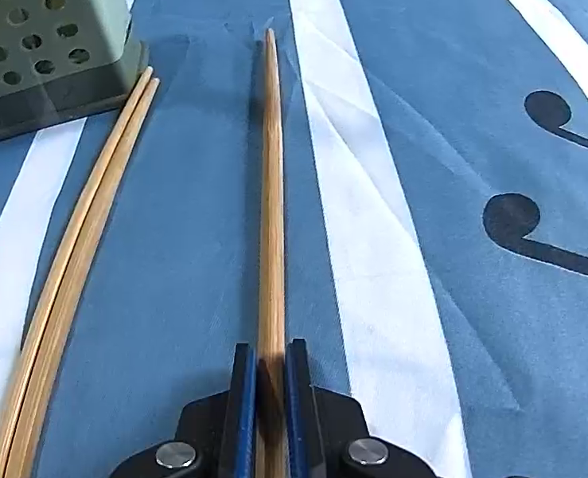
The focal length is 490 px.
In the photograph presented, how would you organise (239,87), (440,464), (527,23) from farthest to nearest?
(527,23) → (239,87) → (440,464)

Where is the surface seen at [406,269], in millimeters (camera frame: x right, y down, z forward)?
(34, 9, 148)

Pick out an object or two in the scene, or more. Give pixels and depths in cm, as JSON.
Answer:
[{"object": "single chopstick", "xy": [270, 195], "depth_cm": 16.8}]

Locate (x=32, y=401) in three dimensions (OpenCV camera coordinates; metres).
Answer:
(-0.079, 0.049, 0.128)

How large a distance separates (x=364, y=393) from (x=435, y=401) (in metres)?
0.019

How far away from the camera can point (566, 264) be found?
14.2 cm

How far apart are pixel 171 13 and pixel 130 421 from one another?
240mm

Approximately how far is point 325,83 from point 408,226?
86mm

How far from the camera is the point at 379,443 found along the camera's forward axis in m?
0.079

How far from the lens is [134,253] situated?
0.163m

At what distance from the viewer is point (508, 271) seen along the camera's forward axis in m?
0.144

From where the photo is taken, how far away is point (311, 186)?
0.569 ft

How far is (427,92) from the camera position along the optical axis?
7.92 inches

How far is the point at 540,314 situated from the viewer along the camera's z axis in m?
0.133

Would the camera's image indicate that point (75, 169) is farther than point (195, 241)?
Yes

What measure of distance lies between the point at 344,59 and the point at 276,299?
0.133 meters

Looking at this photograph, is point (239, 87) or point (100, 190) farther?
point (239, 87)

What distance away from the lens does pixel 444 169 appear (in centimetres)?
17.2
